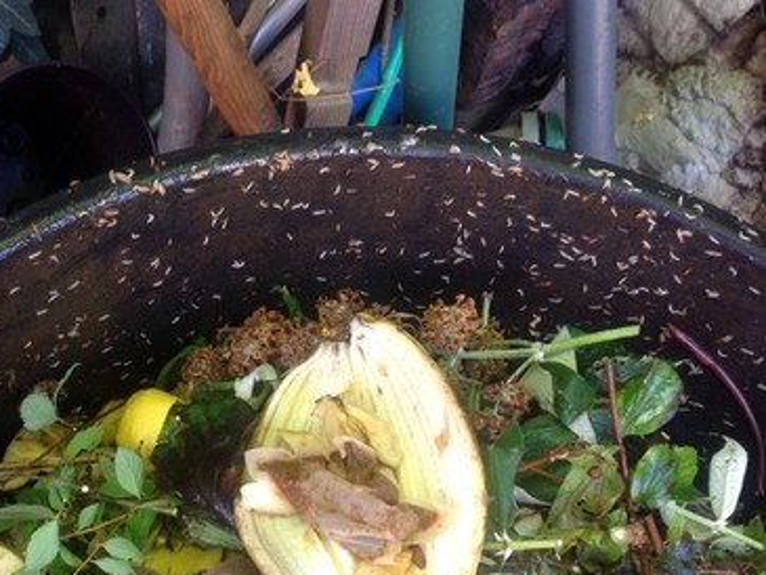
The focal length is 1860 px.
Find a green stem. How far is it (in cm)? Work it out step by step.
Pixel: (552, 345)
Opposite edges: (456, 357), (636, 332)
Size in the image = sqrt((636 - 456)^2 + (357 - 332)^2) = 182 px
Real size: about 8.6 cm
Distance = focal length * real size / size in the image = 1860 * 8.6 / 182 = 87.9 cm
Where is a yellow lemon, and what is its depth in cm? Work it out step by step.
Pixel: (143, 420)
Opposite edges: (129, 448), (160, 391)
Size in the image = sqrt((160 - 129)^2 + (448 - 391)^2) = 65 px
Real size: about 3.1 cm
Distance = focal length * real size / size in the image = 1860 * 3.1 / 65 = 88.7 cm
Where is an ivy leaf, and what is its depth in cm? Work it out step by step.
Pixel: (649, 399)
Opposite edges: (624, 433), (670, 364)
Size in the image = sqrt((670 - 624)^2 + (433 - 364)^2) = 83 px
Real size: about 4.0 cm
Distance = focal length * real size / size in the image = 1860 * 4.0 / 83 = 89.6 cm
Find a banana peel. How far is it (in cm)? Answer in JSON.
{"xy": [366, 515], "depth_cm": 77.2}
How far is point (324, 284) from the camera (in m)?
0.913
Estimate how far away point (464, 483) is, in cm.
79.0
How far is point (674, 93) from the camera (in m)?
1.108
